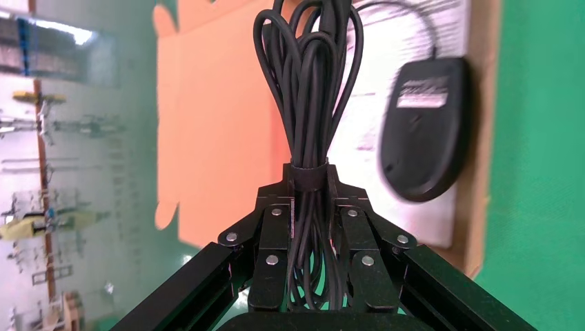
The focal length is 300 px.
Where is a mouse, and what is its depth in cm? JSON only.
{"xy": [424, 127], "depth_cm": 21.0}
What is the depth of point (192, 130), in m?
0.41
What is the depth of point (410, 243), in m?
0.11
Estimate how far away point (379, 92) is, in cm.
24.6
